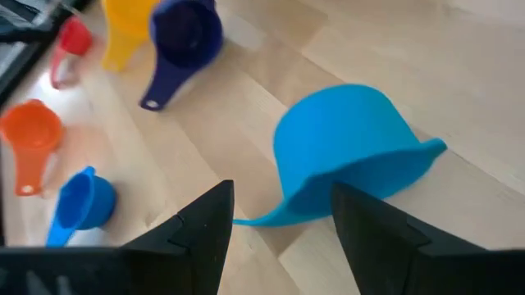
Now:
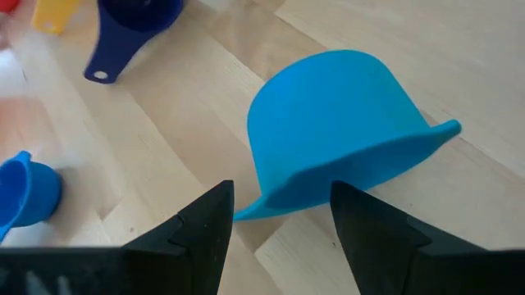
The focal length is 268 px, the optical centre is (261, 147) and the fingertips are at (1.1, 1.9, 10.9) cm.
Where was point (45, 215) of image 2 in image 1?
[101, 221]
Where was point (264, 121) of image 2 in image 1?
[286, 139]
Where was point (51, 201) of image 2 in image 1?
[106, 210]
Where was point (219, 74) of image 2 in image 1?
[250, 103]
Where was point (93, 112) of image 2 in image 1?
[145, 135]
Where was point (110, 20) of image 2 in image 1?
[163, 59]
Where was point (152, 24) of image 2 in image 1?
[196, 61]
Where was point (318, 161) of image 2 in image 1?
[327, 169]
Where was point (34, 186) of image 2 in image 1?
[96, 196]
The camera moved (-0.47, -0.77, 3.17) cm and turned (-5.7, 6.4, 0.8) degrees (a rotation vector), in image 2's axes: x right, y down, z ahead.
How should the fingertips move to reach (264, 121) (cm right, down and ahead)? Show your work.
Match in image 1: (286, 139)
Lens distortion: small
Without the rotation = (286, 139) rotated by (5.7, -6.4, -0.8) degrees = (256, 112)
Shift in y = 112 − 121 = -9 px, too small to triangulate
Depth by eye ≈ 11.9 cm
Right of the camera = (x − centre x) × depth / focal length = (264 − 261) × 11.9 / 268 = 0.1 cm
Down from the camera = (y − centre y) × depth / focal length = (121 − 147) × 11.9 / 268 = -1.2 cm
Offset = (right, down, depth) − fingertips = (0.1, -1.2, 11.9) − (1.1, 1.9, 10.9) = (-1.0, -3.1, 1.0) cm
Between the fingers? no
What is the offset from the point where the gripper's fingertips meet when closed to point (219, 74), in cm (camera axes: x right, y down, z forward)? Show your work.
Match in image 1: (250, 103)
Lens distortion: small
Without the rotation = (250, 103) rotated by (5.7, -6.4, -0.8) degrees = (218, 75)
Shift in x = 218 − 219 = -1 px, too small to triangulate
Depth by eye ≈ 22.8 cm
Right of the camera = (x − centre x) × depth / focal length = (219 − 261) × 22.8 / 268 = -3.6 cm
Down from the camera = (y − centre y) × depth / focal length = (74 − 147) × 22.8 / 268 = -6.2 cm
Offset = (right, down, depth) − fingertips = (-3.6, -6.2, 22.8) − (1.1, 1.9, 10.9) = (-4.7, -8.1, 11.9) cm
Between the fingers? no
